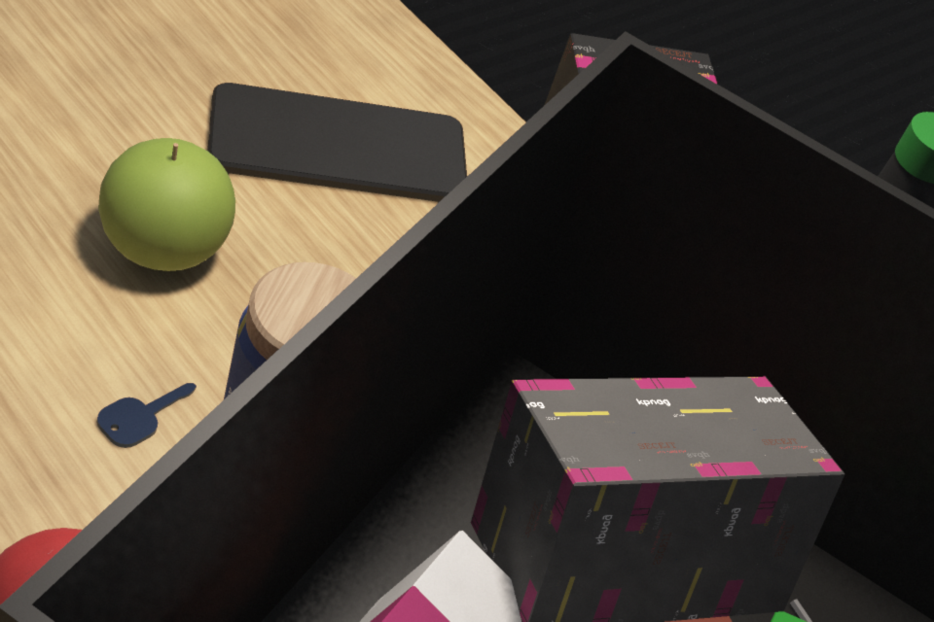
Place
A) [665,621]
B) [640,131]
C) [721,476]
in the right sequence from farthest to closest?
[640,131] → [665,621] → [721,476]

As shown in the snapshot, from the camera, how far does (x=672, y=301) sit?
2.503ft

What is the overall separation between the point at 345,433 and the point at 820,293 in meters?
0.239

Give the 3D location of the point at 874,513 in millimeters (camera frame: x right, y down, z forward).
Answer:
(208, 103, 769)

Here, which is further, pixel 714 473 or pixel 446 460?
pixel 446 460

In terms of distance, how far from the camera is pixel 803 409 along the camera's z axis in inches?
29.78

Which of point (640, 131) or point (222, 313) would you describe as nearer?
point (640, 131)

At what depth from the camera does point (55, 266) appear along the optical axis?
0.809m

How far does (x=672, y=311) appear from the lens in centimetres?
76.6

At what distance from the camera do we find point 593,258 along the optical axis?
775 mm

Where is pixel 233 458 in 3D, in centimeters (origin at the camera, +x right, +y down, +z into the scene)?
(-8.1, 5.1, 51.9)

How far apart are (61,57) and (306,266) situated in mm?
340

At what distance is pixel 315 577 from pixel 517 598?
0.499 feet

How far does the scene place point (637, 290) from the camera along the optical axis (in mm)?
771

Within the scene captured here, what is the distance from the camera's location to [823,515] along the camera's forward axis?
1.991 ft

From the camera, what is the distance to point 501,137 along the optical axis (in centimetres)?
97.3

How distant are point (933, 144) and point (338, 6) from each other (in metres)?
0.477
